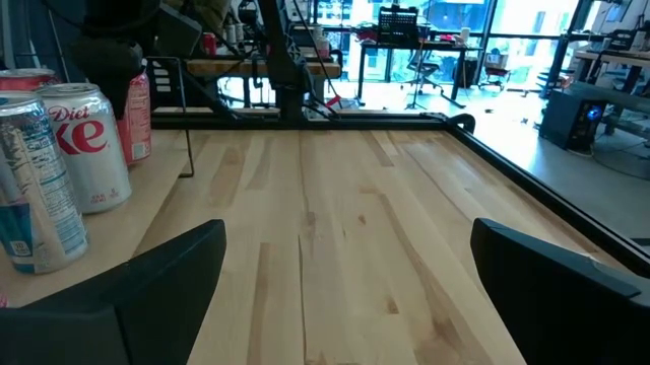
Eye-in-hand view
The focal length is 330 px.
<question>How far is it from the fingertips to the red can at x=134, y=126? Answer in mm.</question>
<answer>385 millimeters</answer>
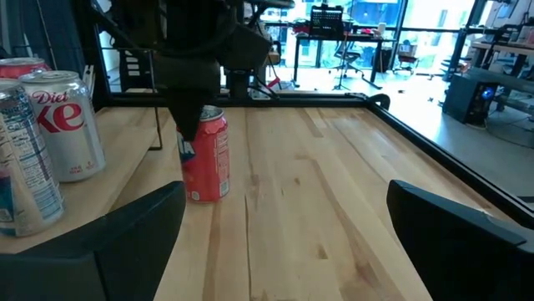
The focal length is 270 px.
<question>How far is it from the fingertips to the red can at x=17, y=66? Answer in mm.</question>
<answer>404 millimeters</answer>
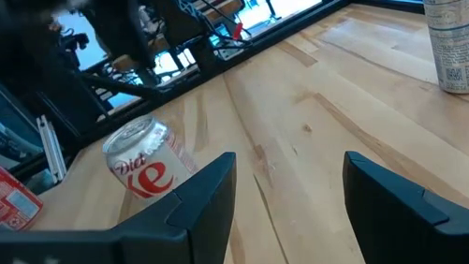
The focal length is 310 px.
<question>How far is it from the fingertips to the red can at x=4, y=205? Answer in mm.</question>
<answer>424 millimeters</answer>
